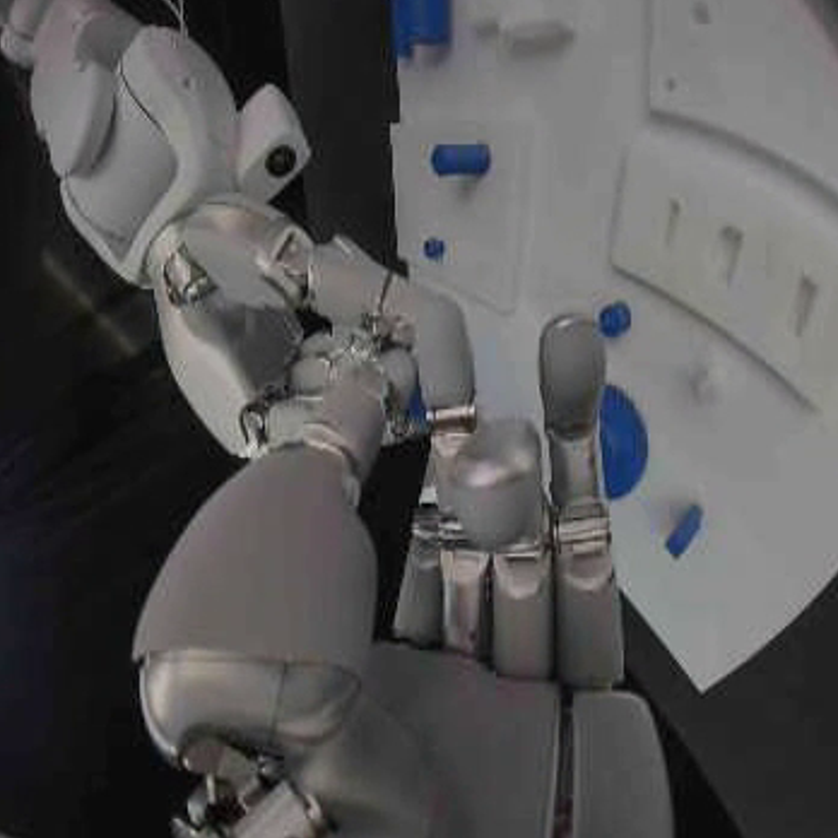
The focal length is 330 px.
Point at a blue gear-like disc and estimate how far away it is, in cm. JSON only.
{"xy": [622, 449], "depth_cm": 14.9}
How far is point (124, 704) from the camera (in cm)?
47.9
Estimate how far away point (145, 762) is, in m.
0.414
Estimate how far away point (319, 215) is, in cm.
40.1
